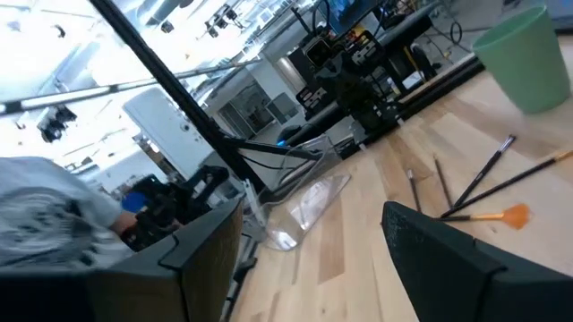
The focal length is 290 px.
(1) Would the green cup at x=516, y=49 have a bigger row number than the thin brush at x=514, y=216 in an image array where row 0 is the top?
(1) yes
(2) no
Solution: (2)
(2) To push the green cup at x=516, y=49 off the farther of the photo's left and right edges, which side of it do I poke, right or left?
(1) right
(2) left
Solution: (1)
